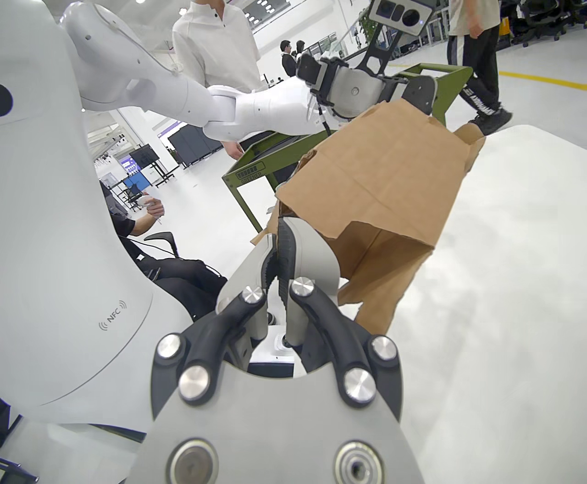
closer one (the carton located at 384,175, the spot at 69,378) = carton located at 384,175
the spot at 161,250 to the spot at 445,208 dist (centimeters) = 121
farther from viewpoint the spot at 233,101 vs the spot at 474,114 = spot at 474,114
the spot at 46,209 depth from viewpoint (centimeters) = 20
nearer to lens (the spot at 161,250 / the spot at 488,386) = spot at 488,386
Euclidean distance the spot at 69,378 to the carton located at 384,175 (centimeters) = 35
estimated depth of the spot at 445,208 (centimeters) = 13
